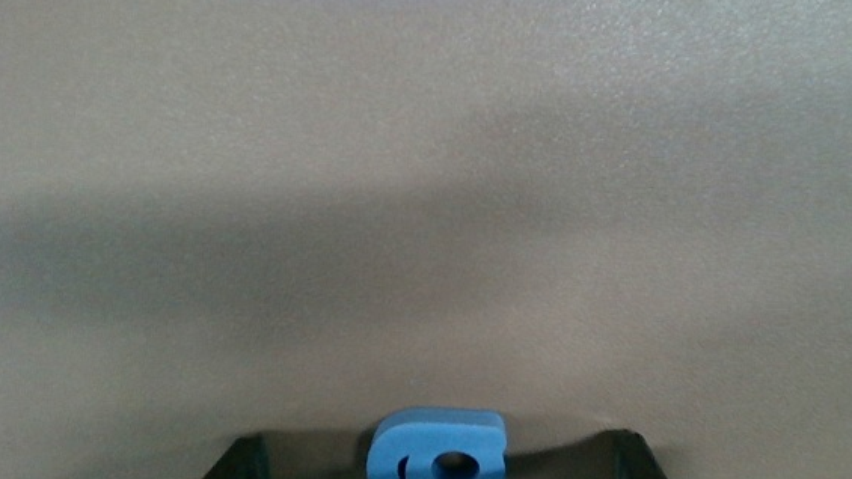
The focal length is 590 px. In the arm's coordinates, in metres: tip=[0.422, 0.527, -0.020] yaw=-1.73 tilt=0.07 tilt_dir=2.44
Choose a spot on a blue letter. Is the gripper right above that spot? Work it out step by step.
Blue letter: at (438, 463)
Going straight down, the gripper lands at: (441, 443)
Gap right in the picture ≈ 0.001 m
Gap up in the picture ≈ 0.006 m (as if seen from straight overhead; perspective puts the point's pixel below the landing spot)
Picture right, in the arm's axes = (cos(yaw), sin(yaw)) = (cos(-1.73), sin(-1.73)) = (-0.159, -0.987)
Picture up, in the arm's axes = (-sin(yaw), cos(yaw)) = (0.987, -0.159)
Move = gap right · picture right + gap up · picture up = 0.001 · (-0.159, -0.987) + 0.006 · (0.987, -0.159) = (0.006, -0.002) m
Target = tip + move = (0.422, 0.527) + (0.006, -0.002) = (0.428, 0.525) m
Length of the move = √(0.006² + (-0.002)²) = 0.006 m
Lined up (within 0.02 m)? 0.006 < 0.02, so yes
